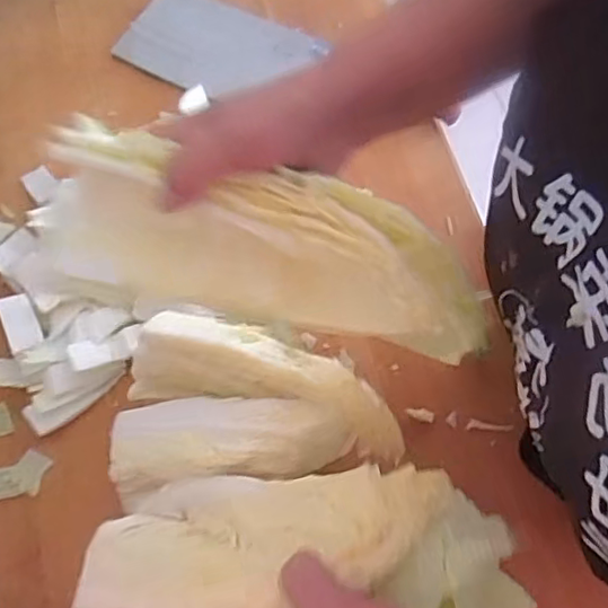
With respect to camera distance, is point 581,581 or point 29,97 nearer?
point 581,581

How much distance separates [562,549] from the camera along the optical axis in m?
0.475

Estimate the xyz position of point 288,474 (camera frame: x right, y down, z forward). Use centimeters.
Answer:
(-0.9, 10.4, 41.7)

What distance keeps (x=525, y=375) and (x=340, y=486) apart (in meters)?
0.122

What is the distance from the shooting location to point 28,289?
52.5cm

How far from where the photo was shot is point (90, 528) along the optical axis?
48.1cm

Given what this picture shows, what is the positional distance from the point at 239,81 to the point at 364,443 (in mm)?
361

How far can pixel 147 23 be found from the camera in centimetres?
62.9

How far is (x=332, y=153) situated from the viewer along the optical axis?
33.2 cm

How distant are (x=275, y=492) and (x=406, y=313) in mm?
136

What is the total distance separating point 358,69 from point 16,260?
33.4cm

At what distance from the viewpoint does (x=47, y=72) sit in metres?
0.620

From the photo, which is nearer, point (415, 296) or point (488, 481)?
point (415, 296)

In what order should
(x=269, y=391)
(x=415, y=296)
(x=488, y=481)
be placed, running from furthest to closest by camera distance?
(x=488, y=481), (x=269, y=391), (x=415, y=296)

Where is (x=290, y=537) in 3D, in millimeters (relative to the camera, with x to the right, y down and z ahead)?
(-7, 124, 363)

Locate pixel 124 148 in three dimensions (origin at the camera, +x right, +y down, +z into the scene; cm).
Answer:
(-8.5, -7.5, 32.1)

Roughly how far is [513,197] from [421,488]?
0.168 m

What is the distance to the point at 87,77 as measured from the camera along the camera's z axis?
0.616m

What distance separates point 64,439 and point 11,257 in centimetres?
14.8

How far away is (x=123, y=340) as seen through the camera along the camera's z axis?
50.6 centimetres

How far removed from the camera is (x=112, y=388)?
0.502 m

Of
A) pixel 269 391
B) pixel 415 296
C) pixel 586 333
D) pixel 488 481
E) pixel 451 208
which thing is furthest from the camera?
pixel 451 208

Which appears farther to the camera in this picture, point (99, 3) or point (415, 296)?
point (99, 3)
